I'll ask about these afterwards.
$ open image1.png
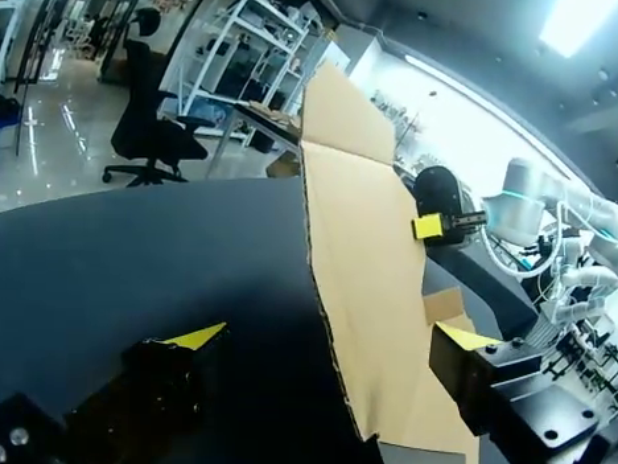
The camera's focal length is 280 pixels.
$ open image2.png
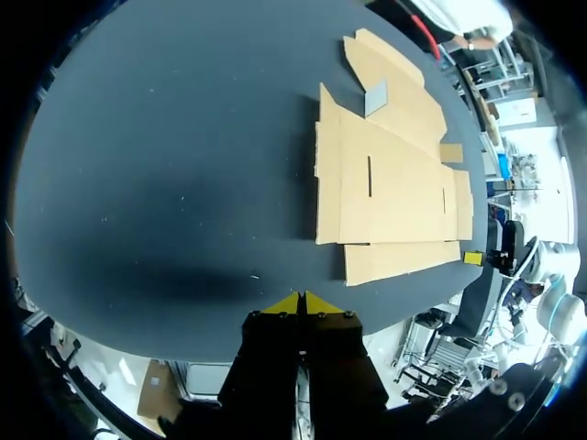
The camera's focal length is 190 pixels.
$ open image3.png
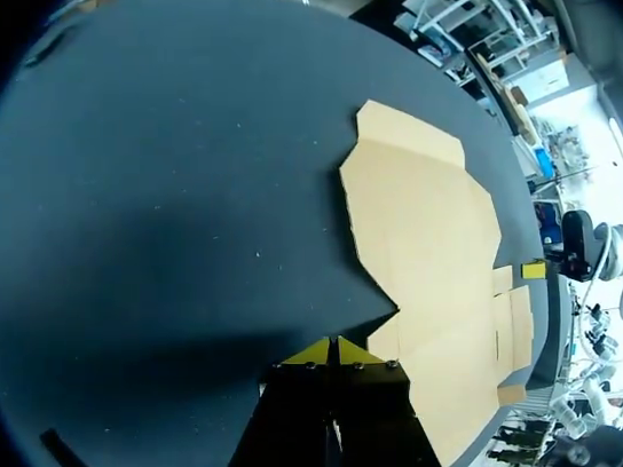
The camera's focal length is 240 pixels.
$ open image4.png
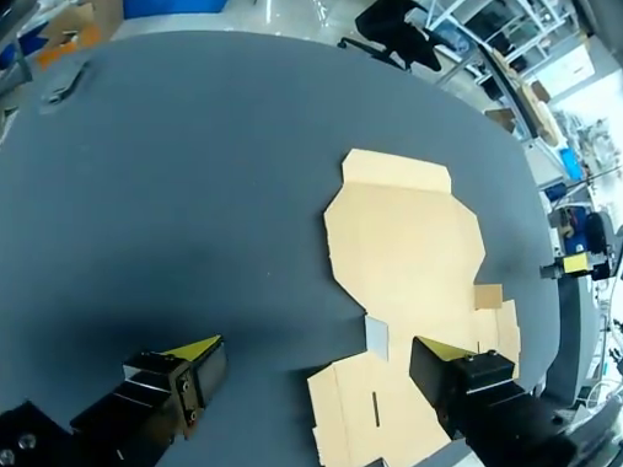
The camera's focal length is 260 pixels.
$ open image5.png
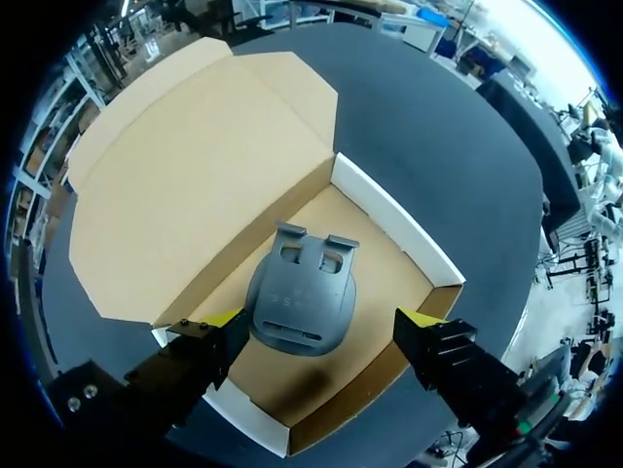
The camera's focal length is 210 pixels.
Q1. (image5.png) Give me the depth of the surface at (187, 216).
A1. 0.117 m.

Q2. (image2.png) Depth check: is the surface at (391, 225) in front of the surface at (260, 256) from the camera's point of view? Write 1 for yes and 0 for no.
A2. 0

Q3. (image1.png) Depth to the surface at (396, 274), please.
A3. 0.208 m.

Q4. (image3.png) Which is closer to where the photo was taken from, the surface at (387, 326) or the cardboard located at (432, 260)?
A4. The surface at (387, 326).

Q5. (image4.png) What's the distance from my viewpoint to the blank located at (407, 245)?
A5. 0.290 m.

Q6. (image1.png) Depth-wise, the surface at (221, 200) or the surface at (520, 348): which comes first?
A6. The surface at (520, 348).

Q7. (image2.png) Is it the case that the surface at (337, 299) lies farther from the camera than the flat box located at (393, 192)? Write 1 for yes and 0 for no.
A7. 0

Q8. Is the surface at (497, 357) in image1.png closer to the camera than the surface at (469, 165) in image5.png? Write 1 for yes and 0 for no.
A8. 1

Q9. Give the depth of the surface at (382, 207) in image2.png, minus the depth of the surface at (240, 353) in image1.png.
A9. -0.032 m.

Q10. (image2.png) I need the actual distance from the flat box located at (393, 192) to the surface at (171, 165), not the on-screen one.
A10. 0.223 m.

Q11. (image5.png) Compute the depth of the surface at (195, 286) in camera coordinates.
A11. 0.127 m.

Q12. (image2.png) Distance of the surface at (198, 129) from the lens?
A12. 0.119 m.

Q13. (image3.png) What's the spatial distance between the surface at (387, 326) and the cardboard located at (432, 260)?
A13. 0.081 m.

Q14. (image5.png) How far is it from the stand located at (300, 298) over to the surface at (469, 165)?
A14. 0.271 m.

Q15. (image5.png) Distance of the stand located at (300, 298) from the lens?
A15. 0.146 m.

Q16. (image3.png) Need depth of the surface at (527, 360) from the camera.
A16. 0.220 m.

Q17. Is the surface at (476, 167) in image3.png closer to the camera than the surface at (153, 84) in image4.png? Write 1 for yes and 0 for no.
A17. 0

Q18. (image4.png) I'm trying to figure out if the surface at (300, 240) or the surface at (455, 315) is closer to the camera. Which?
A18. The surface at (300, 240).

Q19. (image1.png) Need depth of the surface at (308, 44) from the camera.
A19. 3.233 m.

